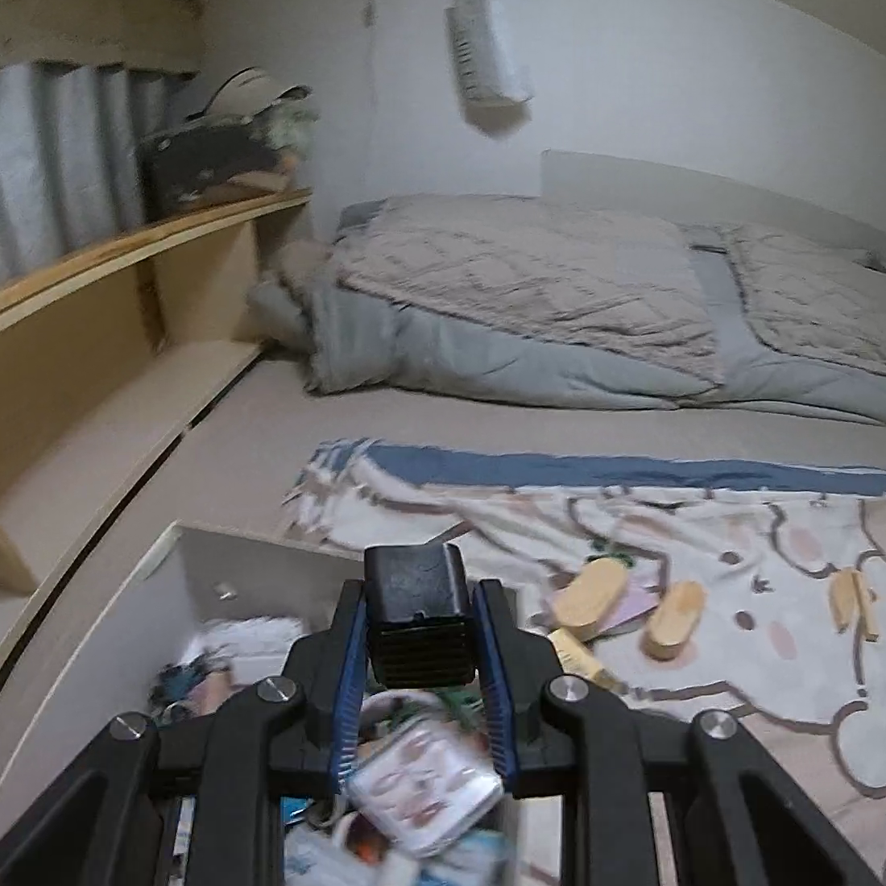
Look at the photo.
What's the actual width across the small black cube-shaped block in metres?

0.02

